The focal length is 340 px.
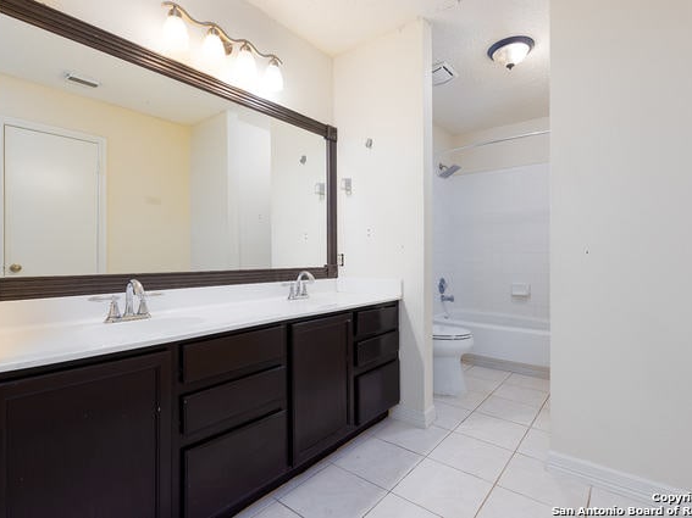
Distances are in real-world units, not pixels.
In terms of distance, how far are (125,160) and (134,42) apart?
20.4 inches

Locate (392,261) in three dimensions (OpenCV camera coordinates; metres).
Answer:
(0.30, 0.02, 2.15)

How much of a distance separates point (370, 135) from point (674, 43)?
150cm

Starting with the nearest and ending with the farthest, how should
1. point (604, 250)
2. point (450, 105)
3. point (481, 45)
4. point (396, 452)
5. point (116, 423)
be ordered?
point (116, 423), point (604, 250), point (396, 452), point (481, 45), point (450, 105)

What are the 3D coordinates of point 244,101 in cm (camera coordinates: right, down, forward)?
(-57, -89, 190)

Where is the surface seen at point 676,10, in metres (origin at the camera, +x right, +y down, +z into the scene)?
(1.35, -1.02, 1.33)

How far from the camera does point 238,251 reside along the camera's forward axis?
1.90 m

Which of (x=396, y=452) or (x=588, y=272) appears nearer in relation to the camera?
(x=588, y=272)

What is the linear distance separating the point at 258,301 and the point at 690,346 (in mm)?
1994

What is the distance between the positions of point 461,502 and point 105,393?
55.6 inches

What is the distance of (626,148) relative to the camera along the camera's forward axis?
1428 mm

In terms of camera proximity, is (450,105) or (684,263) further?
(450,105)

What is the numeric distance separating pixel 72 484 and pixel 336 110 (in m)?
2.36

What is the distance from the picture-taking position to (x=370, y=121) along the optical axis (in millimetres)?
2259

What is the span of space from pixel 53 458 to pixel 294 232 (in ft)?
5.11

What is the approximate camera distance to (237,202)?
6.26ft

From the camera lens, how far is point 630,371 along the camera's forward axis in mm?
1425

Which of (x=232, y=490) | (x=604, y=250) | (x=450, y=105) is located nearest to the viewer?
(x=232, y=490)

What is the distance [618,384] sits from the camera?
4.76 feet

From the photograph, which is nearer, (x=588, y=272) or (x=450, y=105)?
(x=588, y=272)

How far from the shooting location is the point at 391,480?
1.57 m

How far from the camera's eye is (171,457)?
1.11 metres

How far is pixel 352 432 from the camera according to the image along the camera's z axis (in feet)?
6.00
